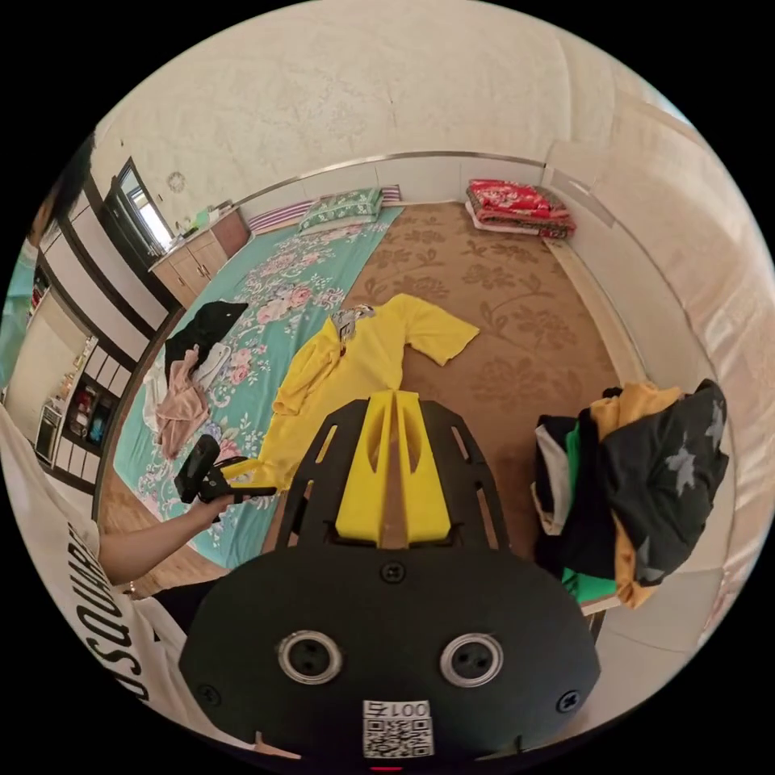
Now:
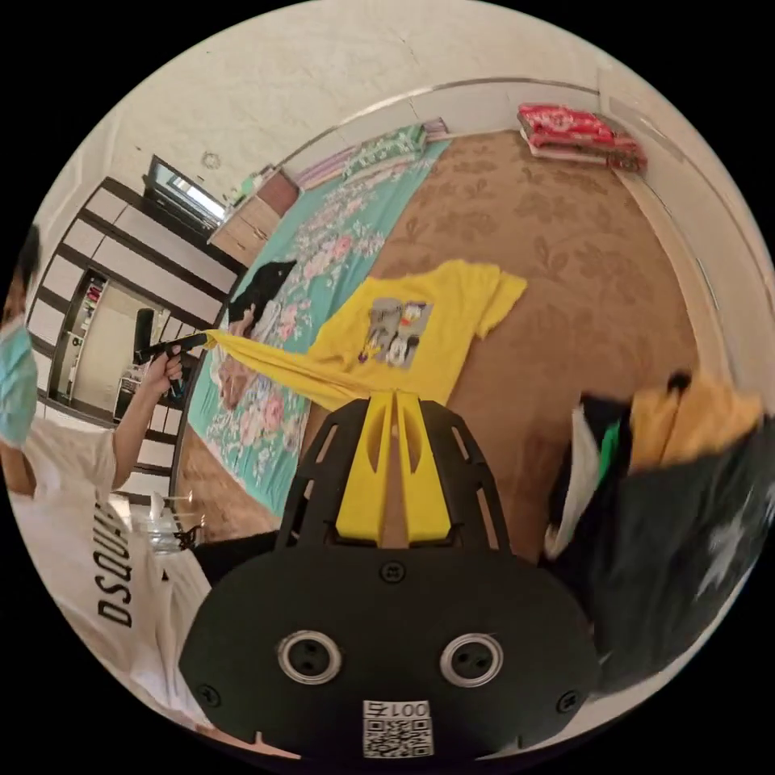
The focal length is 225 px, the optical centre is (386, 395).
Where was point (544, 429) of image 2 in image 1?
[510, 450]
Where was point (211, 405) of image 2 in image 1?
[142, 453]
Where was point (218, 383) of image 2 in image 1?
[153, 427]
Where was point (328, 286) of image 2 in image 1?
[286, 333]
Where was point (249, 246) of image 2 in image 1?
[189, 283]
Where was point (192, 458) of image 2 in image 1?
[112, 513]
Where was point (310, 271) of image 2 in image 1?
[264, 316]
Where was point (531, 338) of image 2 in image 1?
[485, 383]
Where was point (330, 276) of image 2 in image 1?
[288, 324]
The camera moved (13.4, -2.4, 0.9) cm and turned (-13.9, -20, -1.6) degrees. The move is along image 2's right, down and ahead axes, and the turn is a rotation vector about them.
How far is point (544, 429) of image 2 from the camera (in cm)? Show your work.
Match in image 1: (510, 450)
Lens distortion: too large to triangulate
Estimated depth ~ 35.2 cm
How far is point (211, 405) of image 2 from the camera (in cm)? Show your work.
Match in image 1: (142, 453)
Lens distortion: too large to triangulate
Estimated depth ~ 101.7 cm
